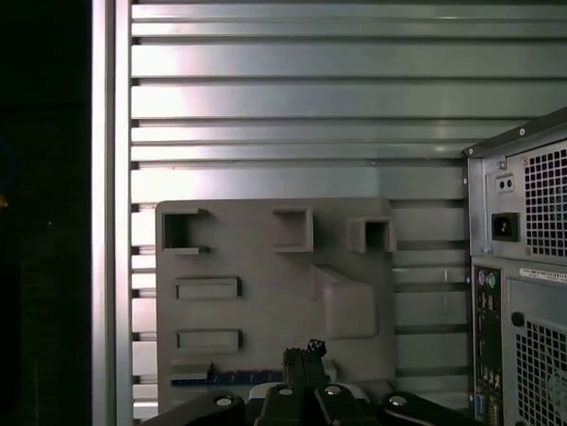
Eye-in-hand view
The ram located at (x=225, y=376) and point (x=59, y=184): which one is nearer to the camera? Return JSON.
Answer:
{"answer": "ram located at (x=225, y=376)"}
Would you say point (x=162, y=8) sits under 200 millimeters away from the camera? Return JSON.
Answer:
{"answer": false}
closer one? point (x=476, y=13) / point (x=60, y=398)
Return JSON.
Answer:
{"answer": "point (x=476, y=13)"}
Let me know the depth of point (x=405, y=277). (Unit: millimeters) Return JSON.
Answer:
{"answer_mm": 354}
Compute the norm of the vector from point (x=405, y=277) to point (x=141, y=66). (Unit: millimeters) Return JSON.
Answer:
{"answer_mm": 320}
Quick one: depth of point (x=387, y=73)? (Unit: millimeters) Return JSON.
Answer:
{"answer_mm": 361}
